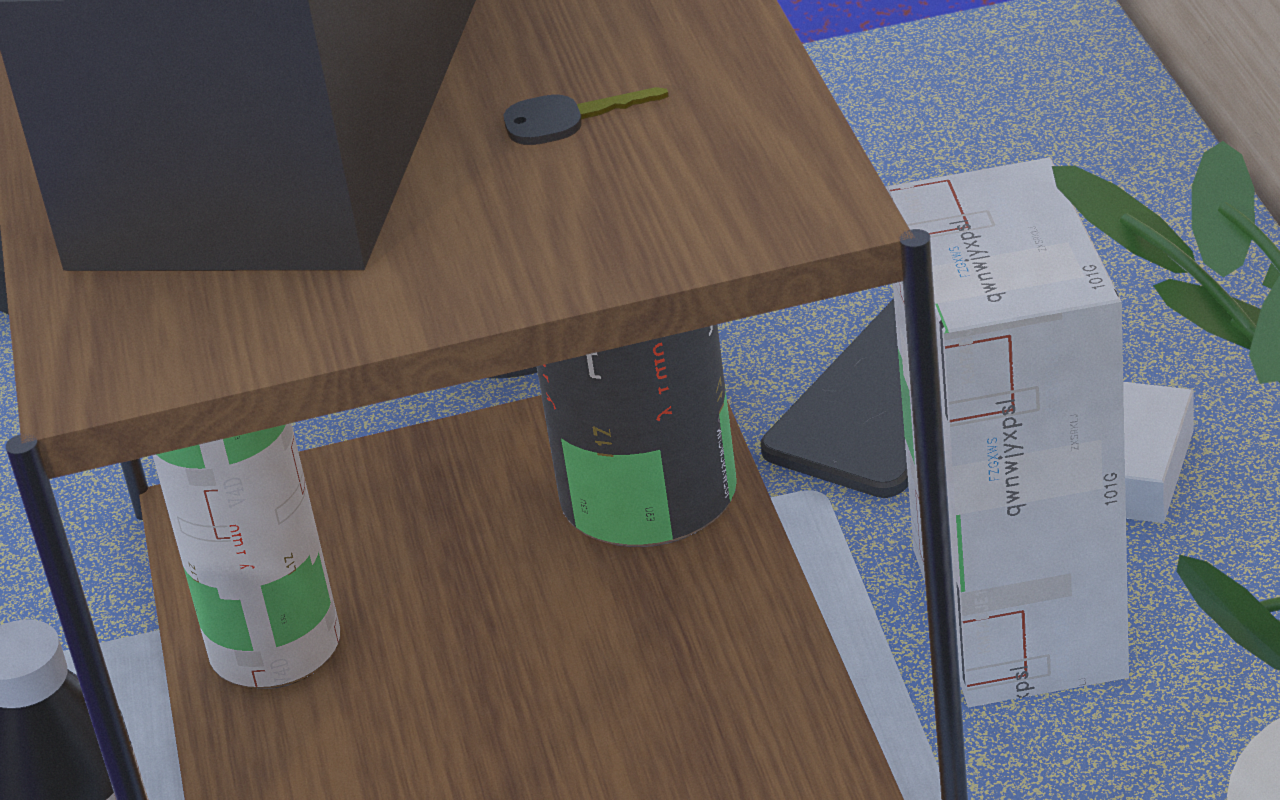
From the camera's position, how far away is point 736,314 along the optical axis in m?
0.82

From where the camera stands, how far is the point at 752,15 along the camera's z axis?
927 millimetres

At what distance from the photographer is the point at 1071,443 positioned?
1.03 m

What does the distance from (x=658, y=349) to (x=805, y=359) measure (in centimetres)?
18.6

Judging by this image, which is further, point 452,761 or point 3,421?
point 3,421

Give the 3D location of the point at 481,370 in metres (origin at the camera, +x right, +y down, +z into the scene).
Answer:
(-0.044, -0.008, 0.808)

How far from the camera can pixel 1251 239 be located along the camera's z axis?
0.85 m

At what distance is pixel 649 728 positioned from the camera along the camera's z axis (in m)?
1.09

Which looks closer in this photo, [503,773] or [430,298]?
[430,298]

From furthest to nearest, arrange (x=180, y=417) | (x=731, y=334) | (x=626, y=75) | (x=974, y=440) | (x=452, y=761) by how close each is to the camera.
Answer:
(x=731, y=334) → (x=452, y=761) → (x=974, y=440) → (x=626, y=75) → (x=180, y=417)

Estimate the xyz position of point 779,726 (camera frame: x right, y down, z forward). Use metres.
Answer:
(0.052, 0.122, 1.081)

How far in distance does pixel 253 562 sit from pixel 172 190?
0.29 m

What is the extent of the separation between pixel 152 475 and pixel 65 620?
0.46m

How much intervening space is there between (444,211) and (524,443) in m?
0.39

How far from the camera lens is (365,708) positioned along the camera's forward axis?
111.6cm

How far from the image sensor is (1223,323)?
0.86 metres

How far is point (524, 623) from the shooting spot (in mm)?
1145
